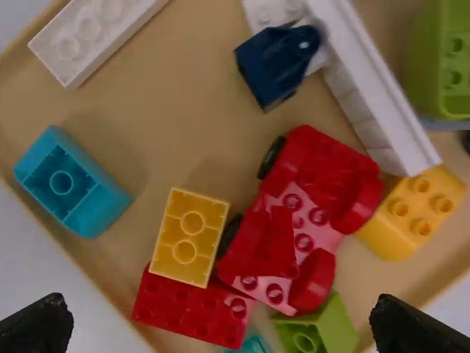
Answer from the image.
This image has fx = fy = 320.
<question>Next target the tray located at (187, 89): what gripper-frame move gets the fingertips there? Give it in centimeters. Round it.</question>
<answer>Approximately 2cm to the left, 5cm up and 13cm forward.</answer>
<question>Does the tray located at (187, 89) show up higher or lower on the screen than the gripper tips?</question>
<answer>In the shot, the tray located at (187, 89) appears higher than the gripper tips.</answer>
